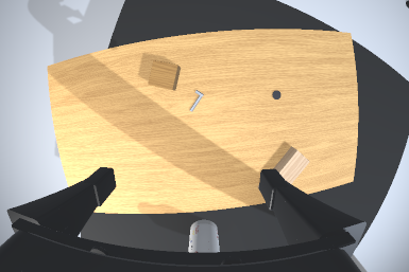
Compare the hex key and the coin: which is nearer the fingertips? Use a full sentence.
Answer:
When the hex key and the coin are compared by distance to the fingertips, the closer is the hex key.
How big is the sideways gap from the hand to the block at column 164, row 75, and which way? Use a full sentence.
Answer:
To be in line with the block at column 164, row 75, the fingertips should slide 5.4 centimetres to the left.
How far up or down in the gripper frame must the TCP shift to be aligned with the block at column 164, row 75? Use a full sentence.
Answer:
In the wrist camera image, the vertical offset of the block at column 164, row 75 from the gripper's pointing line is 7.0 centimetres up.
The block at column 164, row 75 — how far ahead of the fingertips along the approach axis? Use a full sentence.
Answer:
Ignoring sideways offset, the block at column 164, row 75 is ahead of the fingertips along the tool axis by 23.0 centimetres.
